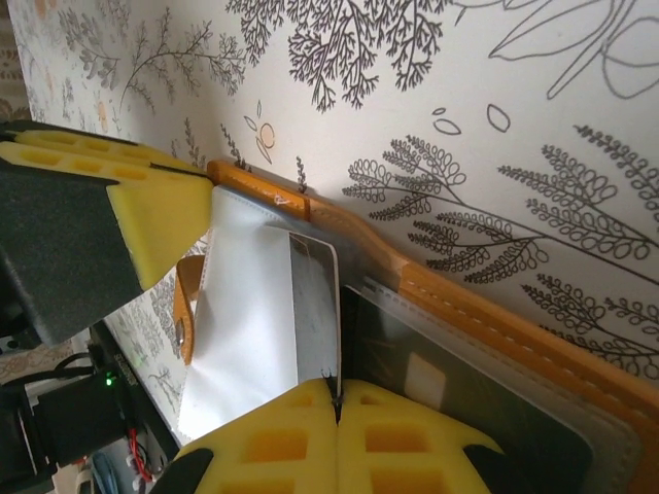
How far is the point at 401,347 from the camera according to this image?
8.3 centimetres

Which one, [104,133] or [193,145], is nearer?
[193,145]

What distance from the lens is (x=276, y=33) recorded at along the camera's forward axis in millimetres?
109

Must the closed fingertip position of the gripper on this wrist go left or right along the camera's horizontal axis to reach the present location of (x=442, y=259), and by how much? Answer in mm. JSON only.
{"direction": "right", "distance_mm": 22}

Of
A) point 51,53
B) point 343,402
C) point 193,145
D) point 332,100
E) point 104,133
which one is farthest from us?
point 51,53

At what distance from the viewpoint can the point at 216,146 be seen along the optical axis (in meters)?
0.147

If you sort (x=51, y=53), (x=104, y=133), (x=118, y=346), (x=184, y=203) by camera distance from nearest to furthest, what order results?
(x=184, y=203) → (x=104, y=133) → (x=51, y=53) → (x=118, y=346)

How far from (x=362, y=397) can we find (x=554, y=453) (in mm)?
34

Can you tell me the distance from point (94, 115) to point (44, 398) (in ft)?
0.745

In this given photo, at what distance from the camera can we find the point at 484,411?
72 millimetres

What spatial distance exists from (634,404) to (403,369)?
0.127 feet

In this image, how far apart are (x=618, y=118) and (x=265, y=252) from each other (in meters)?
0.088

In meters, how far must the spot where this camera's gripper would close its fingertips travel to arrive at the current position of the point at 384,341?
0.020

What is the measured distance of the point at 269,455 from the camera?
7.0 cm

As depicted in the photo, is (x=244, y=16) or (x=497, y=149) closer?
(x=497, y=149)

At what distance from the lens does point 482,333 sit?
75mm

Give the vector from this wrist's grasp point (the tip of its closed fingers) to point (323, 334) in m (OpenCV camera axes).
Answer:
(-0.003, -0.015, 0.001)

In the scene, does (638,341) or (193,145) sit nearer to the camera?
(638,341)

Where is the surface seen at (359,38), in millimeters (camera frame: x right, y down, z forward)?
(6, -46, 89)

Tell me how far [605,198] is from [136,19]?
194 mm

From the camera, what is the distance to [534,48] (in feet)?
0.209

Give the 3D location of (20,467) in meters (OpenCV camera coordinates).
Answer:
(-0.220, 0.156, 0.281)

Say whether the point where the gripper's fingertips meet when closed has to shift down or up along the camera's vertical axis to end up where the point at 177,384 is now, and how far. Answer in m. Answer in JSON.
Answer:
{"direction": "down", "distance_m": 0.053}

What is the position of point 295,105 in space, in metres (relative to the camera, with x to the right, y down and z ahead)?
(-0.010, -0.039, 0.110)

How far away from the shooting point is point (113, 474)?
1.768ft

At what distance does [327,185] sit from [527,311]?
0.057m

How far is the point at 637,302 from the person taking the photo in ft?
0.201
